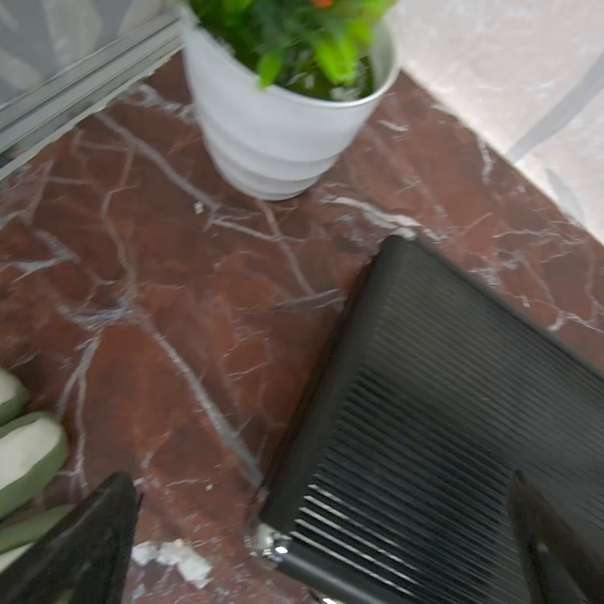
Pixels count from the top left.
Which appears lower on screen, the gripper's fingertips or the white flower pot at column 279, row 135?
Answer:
In the picture, the gripper's fingertips appear lower than the white flower pot at column 279, row 135.
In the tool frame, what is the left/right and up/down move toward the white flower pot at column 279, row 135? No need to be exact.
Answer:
Shift 3 centimeters left and 8 centimeters up.
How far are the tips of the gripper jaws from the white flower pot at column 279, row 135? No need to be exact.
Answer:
Looks like 17 centimeters.
